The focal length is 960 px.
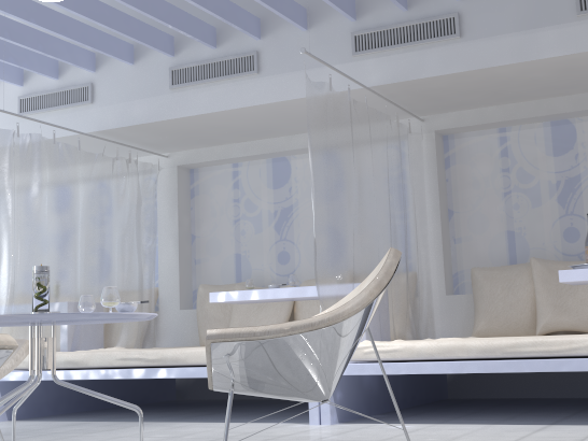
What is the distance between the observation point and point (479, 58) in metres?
5.76

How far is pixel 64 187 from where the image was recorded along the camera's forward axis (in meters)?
6.64

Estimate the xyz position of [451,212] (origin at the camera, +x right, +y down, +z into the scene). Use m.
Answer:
(1.15, -0.06, 7.00)

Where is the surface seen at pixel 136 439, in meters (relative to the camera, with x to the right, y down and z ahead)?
(-0.73, 1.01, 4.46)

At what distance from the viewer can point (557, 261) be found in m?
6.38

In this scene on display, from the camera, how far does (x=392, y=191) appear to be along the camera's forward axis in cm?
621

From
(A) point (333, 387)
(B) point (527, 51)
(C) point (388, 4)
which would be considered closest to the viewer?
(A) point (333, 387)

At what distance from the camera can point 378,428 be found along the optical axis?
461 centimetres

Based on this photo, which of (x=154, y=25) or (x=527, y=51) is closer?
(x=527, y=51)

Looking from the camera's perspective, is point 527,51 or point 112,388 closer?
point 527,51

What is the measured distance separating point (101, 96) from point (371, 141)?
2245 millimetres

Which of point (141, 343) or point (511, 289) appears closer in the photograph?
point (511, 289)

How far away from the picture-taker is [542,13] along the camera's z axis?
5.62 metres

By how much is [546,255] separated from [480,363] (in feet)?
7.59

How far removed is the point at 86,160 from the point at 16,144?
0.76 metres

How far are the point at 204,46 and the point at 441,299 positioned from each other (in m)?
2.43

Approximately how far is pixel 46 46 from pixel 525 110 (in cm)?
335

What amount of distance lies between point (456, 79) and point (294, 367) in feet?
10.6

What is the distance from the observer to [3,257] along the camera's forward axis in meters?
6.07

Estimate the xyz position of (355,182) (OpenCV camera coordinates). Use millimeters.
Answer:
(365, -228, 5660)

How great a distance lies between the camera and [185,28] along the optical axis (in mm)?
6242

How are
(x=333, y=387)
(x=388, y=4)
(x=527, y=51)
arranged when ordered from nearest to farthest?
(x=333, y=387)
(x=527, y=51)
(x=388, y=4)

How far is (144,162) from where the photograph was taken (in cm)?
762
